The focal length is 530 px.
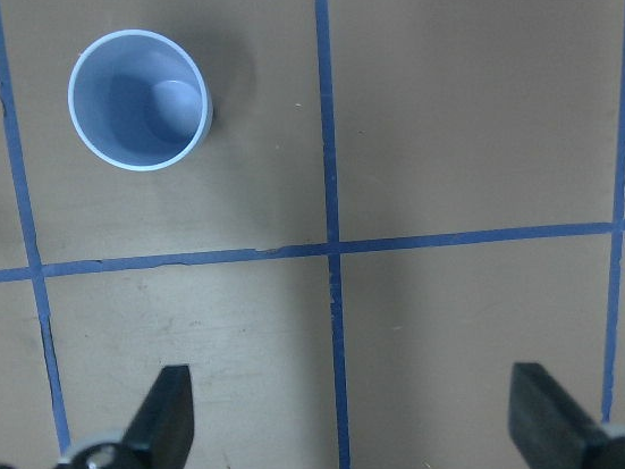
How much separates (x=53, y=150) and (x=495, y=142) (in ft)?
1.13

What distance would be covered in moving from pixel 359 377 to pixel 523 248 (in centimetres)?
17.6

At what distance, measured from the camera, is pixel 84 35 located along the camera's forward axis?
395 mm

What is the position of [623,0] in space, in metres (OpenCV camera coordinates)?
(0.240, -0.181, 0.412)

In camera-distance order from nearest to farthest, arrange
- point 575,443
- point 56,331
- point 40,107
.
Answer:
1. point 575,443
2. point 40,107
3. point 56,331

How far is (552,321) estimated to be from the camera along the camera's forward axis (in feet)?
1.50

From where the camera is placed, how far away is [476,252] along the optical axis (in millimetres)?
441

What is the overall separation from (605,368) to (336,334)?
0.797 feet

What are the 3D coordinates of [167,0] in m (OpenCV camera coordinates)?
(-0.107, -0.172, 0.394)

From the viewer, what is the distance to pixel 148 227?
0.42 m

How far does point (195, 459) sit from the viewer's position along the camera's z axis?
459 mm

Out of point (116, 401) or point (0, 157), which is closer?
point (0, 157)

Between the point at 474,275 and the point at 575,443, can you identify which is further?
the point at 474,275

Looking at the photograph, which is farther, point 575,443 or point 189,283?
point 189,283

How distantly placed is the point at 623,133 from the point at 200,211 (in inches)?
13.66

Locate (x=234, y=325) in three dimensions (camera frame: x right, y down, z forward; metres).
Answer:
(-0.065, 0.075, 0.440)

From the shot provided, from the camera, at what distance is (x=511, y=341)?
457mm

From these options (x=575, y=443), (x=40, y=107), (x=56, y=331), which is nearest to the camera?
(x=575, y=443)

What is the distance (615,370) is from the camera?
46.8cm

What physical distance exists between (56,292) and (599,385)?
18.63 inches

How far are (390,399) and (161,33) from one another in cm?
35.0

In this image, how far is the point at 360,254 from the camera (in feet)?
1.43

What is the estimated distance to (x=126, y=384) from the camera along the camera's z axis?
443 mm
